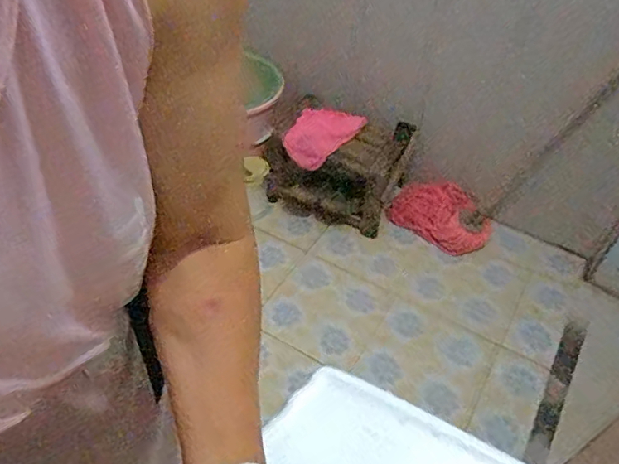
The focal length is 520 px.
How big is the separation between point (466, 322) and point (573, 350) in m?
0.265

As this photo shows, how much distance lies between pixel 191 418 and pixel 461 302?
119.7cm

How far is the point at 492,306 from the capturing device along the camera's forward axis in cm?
144.1

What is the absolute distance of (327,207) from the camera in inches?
61.16

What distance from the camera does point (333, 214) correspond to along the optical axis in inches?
61.09

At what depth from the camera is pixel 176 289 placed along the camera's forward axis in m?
0.354

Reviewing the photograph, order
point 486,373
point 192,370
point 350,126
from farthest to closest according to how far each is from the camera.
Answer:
point 350,126 > point 486,373 > point 192,370

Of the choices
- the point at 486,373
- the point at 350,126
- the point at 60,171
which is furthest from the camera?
the point at 350,126

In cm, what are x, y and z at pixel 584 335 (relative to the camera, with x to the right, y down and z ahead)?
(70.5, 26.4, 132.9)

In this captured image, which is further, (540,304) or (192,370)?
(540,304)

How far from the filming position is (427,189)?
158.4cm

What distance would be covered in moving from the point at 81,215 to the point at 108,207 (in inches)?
0.54

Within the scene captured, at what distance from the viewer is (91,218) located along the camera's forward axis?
25.7 cm

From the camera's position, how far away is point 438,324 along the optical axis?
4.624 feet

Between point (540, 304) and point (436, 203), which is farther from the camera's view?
point (436, 203)

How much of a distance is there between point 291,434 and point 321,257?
1.115 metres

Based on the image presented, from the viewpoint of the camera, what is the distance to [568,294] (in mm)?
1396

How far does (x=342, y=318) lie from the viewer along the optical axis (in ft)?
4.602

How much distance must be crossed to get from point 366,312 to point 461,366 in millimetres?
281

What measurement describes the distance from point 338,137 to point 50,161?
1307 mm

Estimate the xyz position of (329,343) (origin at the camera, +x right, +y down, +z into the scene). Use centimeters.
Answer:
(5.1, 28.8, 134.1)

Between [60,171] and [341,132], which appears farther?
[341,132]

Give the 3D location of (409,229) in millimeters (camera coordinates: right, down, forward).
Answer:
(308, -6, 1595)
